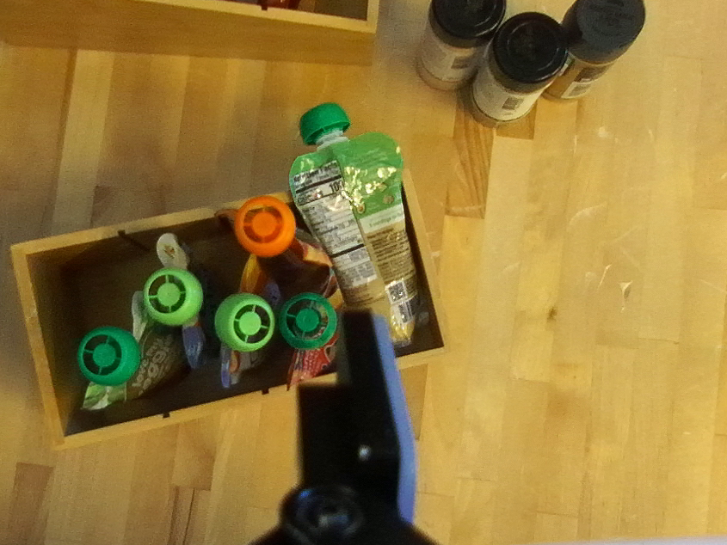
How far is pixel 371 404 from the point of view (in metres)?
0.120

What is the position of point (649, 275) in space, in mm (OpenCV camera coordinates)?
(196, 2, 655)

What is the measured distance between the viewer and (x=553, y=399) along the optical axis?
64.2 centimetres

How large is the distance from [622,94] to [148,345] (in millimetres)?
379

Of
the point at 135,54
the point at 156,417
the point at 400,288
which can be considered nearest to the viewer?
the point at 156,417

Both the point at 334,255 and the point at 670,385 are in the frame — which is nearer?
the point at 334,255

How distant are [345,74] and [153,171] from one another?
157 millimetres

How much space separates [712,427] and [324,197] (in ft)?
1.019

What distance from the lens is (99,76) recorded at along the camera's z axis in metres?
0.653

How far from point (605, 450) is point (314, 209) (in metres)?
0.262

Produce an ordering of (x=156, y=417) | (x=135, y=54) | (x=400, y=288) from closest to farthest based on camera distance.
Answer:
(x=156, y=417) < (x=400, y=288) < (x=135, y=54)

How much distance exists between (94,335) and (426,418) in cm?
23.5

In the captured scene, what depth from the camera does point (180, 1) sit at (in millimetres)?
569

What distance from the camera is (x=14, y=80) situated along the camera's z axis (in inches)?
25.56

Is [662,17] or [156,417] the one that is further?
[662,17]

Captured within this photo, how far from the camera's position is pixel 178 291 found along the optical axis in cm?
57.9

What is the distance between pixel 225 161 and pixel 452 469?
0.271 metres

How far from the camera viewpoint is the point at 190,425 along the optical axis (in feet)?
2.065

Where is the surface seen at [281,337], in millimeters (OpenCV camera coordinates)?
(-55, 43, 598)

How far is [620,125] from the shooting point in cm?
66.7

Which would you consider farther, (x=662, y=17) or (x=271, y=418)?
(x=662, y=17)

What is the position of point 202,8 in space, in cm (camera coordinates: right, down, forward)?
(-10.3, -16.9, 57.2)

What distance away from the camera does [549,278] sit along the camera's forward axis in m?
0.652
